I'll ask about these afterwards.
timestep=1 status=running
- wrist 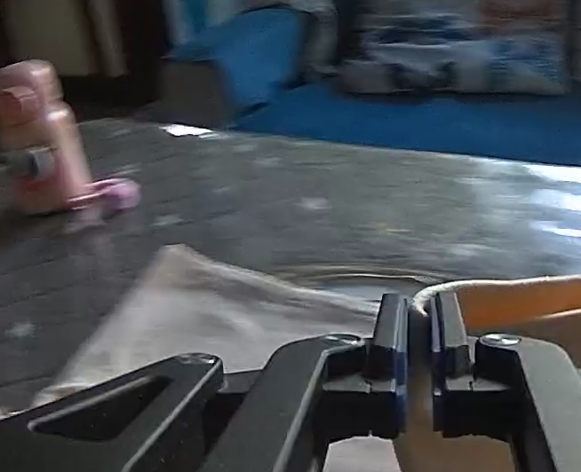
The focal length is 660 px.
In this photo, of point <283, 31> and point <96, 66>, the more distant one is point <96, 66>.
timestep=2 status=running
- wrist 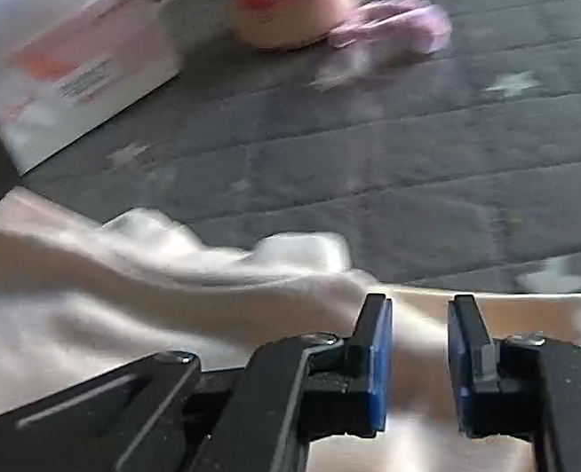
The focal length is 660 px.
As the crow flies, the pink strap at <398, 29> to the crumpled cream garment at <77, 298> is 0.2 m.
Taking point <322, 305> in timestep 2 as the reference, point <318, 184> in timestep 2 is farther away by 0.1 m.
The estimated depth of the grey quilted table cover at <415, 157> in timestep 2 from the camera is 0.3 m.
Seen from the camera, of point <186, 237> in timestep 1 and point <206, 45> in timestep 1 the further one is point <206, 45> in timestep 1.
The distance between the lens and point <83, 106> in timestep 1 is 3.1 m.
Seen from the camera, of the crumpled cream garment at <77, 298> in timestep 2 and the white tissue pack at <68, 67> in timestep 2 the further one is the white tissue pack.
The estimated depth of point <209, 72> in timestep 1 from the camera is 1.6 m.
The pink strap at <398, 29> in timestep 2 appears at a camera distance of 0.4 m.
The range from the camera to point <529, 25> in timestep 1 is 1.6 m.
